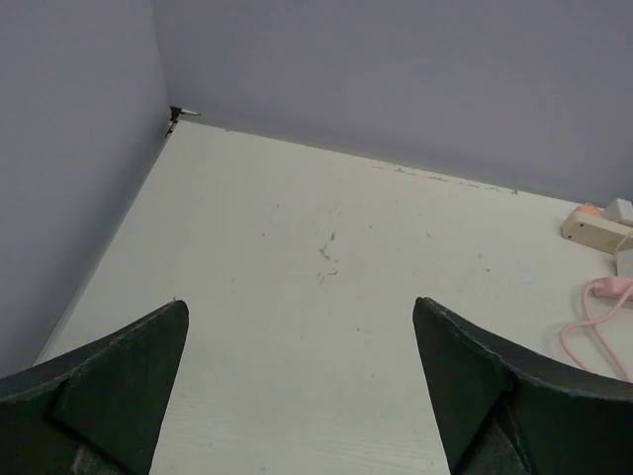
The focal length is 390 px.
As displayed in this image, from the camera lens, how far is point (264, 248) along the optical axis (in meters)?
0.57

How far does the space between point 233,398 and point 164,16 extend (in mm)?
577

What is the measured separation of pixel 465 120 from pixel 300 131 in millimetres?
299

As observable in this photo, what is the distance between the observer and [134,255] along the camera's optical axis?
527mm

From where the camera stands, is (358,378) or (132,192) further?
(132,192)

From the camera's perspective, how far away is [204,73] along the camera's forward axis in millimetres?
668

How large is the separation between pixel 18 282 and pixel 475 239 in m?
0.64

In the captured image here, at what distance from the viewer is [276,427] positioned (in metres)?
0.43

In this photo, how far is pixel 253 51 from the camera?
627 millimetres

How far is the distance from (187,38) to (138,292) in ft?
1.37

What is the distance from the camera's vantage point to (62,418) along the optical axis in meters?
0.07

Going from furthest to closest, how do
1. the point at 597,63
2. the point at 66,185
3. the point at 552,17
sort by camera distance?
the point at 597,63, the point at 552,17, the point at 66,185

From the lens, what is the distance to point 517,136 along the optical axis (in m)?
0.68

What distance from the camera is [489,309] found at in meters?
0.57

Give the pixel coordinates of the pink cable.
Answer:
(591,323)

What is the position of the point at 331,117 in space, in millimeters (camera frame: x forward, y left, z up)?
(704, -16, 225)

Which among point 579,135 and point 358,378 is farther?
point 579,135

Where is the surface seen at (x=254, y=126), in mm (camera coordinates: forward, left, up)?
(740, 131, 220)
